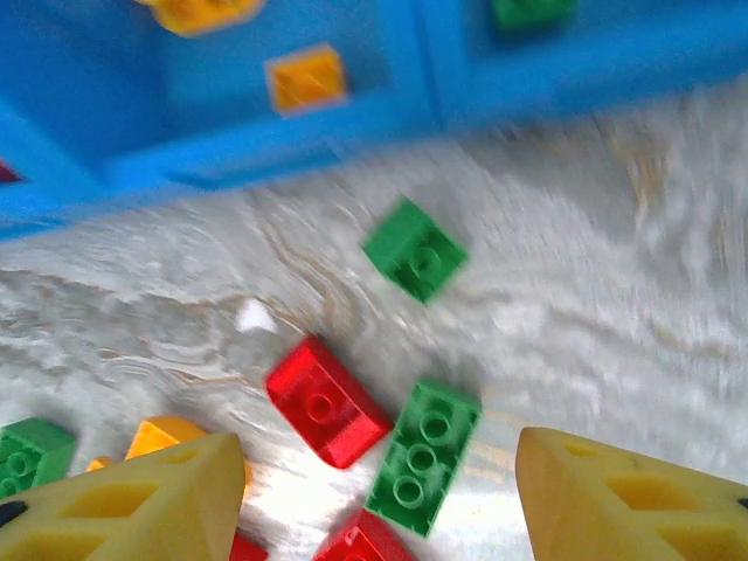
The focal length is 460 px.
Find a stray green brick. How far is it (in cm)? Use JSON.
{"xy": [37, 450], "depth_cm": 24.3}
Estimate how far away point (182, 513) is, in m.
0.068
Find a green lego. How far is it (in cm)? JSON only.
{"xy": [440, 417], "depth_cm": 20.3}
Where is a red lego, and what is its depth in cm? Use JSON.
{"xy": [318, 396], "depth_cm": 21.3}
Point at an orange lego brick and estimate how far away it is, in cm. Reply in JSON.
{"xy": [307, 78], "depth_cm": 20.7}
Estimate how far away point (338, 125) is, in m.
0.171
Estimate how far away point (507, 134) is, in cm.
21.1
